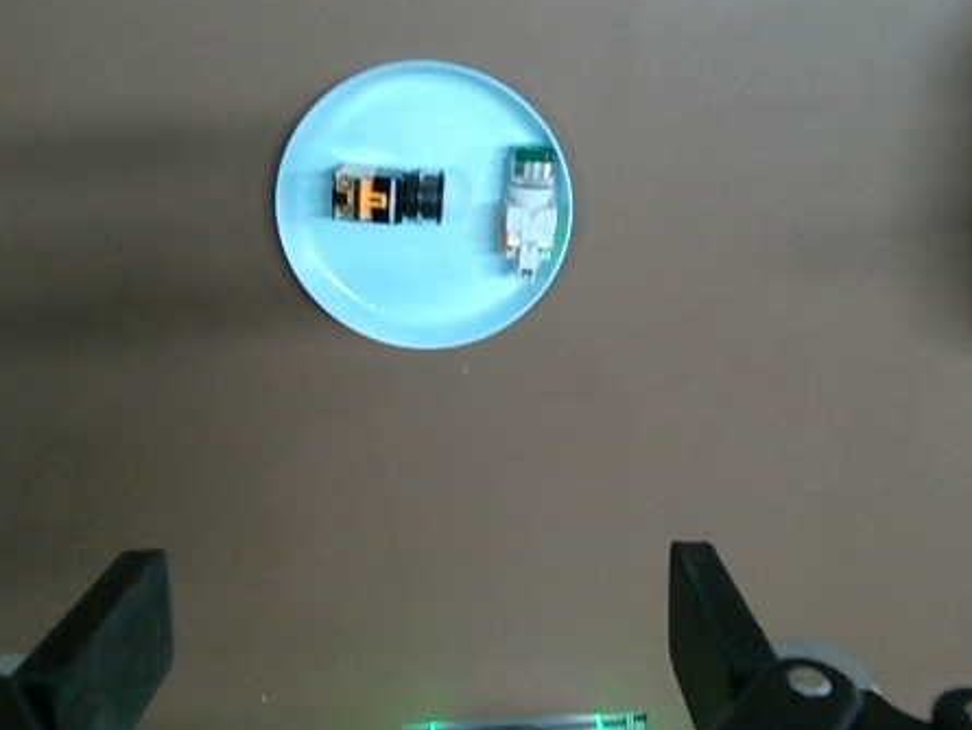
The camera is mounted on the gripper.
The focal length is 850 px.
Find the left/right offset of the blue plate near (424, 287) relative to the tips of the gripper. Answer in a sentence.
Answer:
Seen from the wrist camera, the blue plate is offset from the fingertips by 2.6 centimeters left.
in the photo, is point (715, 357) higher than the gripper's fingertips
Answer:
Yes.
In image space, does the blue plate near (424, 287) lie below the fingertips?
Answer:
No.
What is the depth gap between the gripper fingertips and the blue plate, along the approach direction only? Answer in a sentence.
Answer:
The approach-axis offset between the TCP and the blue plate is 39.9 centimeters.
